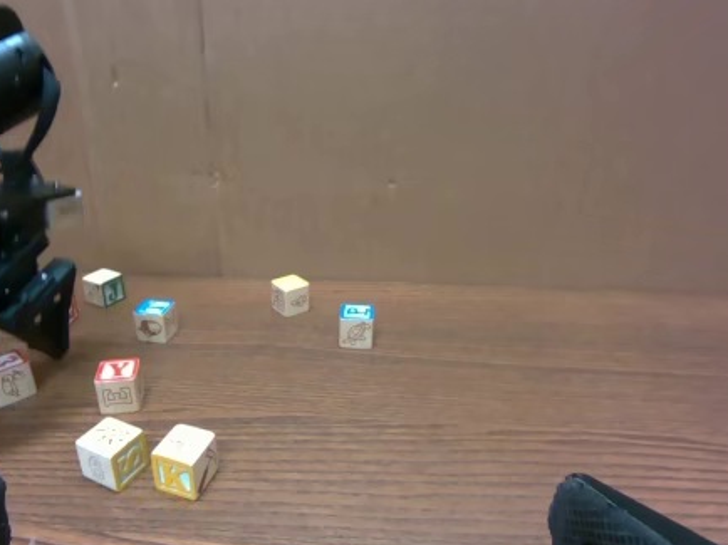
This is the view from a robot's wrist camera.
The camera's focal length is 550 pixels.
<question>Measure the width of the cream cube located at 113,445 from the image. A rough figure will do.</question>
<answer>Somewhere near 4 centimetres.</answer>
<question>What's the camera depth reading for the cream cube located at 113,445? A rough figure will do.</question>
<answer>I'd estimate 34 centimetres.</answer>
